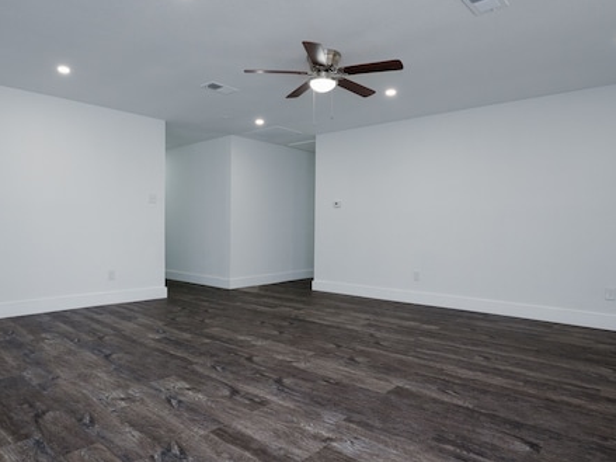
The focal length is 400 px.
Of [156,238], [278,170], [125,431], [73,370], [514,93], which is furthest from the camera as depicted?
[278,170]

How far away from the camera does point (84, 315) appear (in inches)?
175

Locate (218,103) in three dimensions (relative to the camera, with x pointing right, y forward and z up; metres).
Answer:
(-1.15, 4.95, 1.60)

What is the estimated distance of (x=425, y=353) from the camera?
357 centimetres

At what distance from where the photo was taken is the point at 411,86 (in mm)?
4491

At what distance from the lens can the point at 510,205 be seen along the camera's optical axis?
524cm

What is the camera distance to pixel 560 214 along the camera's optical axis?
4.94m

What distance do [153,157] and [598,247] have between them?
5625mm

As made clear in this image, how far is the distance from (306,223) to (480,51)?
507 cm

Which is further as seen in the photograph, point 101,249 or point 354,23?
point 101,249

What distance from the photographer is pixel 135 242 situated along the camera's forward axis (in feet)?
18.0

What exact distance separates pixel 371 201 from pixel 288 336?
3.02 m

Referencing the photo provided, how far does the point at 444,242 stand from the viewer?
569 cm

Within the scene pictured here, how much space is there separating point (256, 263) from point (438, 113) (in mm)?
3803

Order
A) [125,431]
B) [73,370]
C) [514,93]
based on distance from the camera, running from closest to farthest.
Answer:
[125,431]
[73,370]
[514,93]

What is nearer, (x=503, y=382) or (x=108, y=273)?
(x=503, y=382)

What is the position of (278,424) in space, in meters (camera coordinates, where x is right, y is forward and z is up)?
(-0.17, 2.15, -1.04)

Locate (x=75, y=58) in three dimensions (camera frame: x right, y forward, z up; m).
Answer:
(-2.15, 3.49, 1.59)

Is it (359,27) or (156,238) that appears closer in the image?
(359,27)

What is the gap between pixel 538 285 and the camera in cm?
508

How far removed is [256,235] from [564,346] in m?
4.69

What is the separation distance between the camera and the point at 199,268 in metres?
7.20

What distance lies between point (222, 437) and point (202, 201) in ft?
18.4
